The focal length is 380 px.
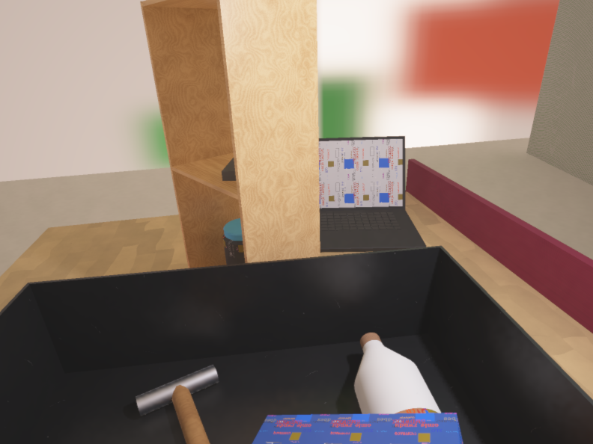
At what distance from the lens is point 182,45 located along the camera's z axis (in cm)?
63.5

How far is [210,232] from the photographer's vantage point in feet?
2.566

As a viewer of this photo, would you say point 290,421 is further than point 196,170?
No

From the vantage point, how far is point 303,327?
0.610 meters

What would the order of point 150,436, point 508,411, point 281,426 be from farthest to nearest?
1. point 150,436
2. point 508,411
3. point 281,426

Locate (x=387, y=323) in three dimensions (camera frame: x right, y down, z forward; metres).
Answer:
(0.150, 0.167, 0.626)

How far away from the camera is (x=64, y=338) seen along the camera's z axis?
0.567 m

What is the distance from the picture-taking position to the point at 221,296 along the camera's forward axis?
568mm

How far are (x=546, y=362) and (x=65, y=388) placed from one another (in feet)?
2.070

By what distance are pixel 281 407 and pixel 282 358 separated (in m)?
0.091

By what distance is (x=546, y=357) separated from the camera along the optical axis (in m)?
0.370

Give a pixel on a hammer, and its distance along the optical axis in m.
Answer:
[182,402], 0.507 m

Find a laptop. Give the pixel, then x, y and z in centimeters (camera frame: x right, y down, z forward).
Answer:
[364, 195], at (19.8, -7.7, 111.1)

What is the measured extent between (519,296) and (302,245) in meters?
0.443

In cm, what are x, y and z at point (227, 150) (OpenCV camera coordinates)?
(-13.6, -14.2, 75.3)

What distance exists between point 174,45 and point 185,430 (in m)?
0.577

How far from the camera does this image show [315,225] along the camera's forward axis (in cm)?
65.6

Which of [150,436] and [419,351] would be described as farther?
[419,351]

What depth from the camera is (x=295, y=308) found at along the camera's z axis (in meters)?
0.593
